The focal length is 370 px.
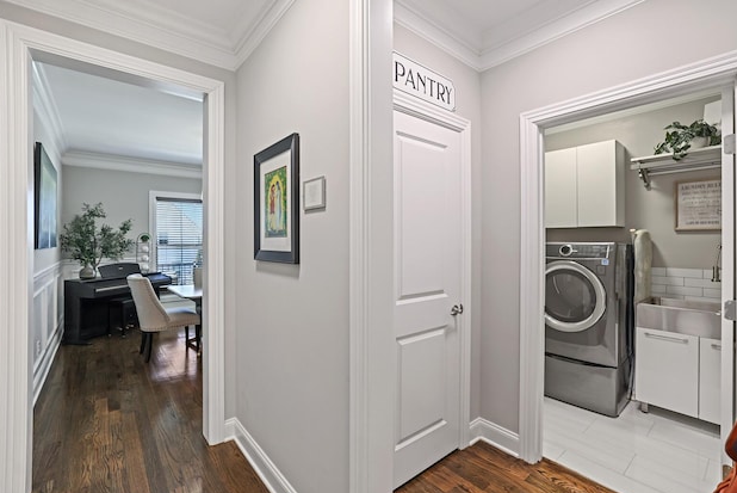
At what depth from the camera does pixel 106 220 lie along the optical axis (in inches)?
218

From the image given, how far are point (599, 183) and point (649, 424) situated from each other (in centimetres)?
185

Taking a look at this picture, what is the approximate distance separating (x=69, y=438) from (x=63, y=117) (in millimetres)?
3256

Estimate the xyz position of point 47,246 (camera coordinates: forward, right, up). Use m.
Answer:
(3.76, -3.25, 0.00)

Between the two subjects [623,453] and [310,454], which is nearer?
[310,454]

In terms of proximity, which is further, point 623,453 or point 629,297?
point 629,297

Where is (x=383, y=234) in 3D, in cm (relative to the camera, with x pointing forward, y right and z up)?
(136, 5, 4)

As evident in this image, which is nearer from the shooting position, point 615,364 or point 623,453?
point 623,453

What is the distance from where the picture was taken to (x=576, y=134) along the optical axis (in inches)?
141

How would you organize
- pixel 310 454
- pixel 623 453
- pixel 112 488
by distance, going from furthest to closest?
pixel 623 453 > pixel 112 488 > pixel 310 454

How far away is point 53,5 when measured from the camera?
1.76 metres

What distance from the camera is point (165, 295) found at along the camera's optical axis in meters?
6.49

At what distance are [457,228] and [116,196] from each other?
5566 millimetres

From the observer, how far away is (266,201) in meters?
1.97

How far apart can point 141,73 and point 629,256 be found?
3.63 meters

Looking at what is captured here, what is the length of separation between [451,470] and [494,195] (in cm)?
163

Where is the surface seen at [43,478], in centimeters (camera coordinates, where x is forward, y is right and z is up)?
(197, -172, -122)

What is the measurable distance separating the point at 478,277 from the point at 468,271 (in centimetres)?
14

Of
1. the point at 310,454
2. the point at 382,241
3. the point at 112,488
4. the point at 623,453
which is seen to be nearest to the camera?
the point at 382,241

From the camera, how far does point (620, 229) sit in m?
3.29

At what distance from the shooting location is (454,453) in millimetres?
2250

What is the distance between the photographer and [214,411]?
2289 millimetres

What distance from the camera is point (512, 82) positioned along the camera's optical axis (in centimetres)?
224
